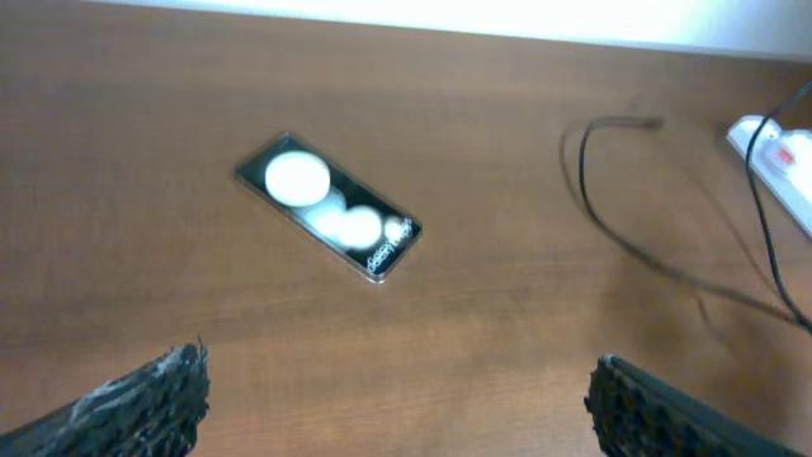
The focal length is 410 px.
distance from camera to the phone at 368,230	36cm
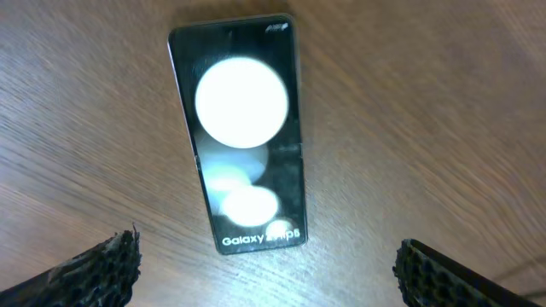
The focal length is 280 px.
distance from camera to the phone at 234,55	16cm
